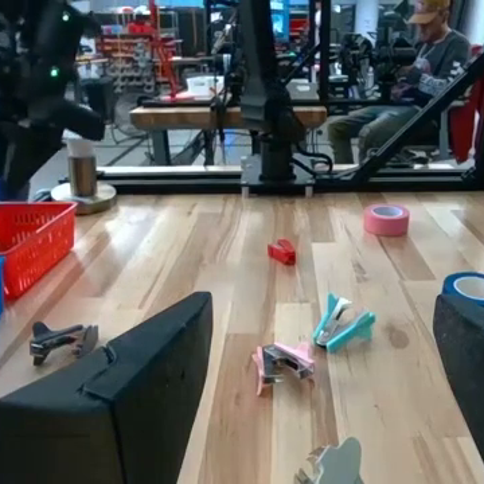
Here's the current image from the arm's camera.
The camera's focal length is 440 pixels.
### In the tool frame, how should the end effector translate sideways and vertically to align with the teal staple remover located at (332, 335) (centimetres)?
2.9 to the right / 14.8 down

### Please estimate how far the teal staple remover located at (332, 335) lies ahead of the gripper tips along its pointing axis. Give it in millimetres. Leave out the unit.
236

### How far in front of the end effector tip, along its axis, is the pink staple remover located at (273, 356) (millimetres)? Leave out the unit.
200

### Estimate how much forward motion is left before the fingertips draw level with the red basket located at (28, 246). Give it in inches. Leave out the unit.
13.0

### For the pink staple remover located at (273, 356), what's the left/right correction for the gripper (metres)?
0.021 to the left

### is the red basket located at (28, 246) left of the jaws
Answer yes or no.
Yes.

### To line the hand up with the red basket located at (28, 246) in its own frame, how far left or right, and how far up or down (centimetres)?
28.3 to the left / 10.0 down

